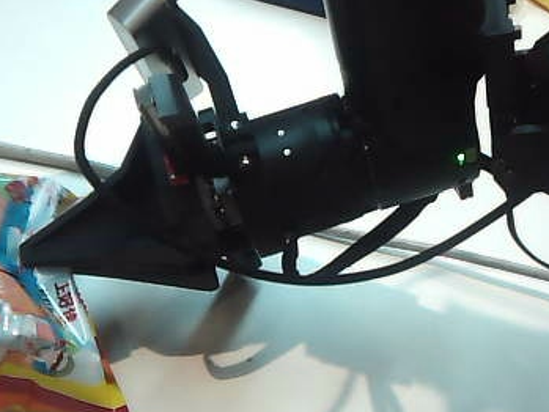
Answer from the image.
The camera sees the point at (475, 58) at a depth of 26 cm.
From the lens, the point at (441, 43) is about 25 cm away.
Going straight from the point at (140, 370) to the point at (361, 200) covers 14 cm.
From the viewpoint of this photo, the point at (541, 121) is 28 cm away.
The camera sees the point at (516, 277) at a depth of 46 cm.
The point at (24, 126) is farther from the camera than the point at (140, 370) by 10 cm.
The depth of the point at (361, 200) is 30 cm.
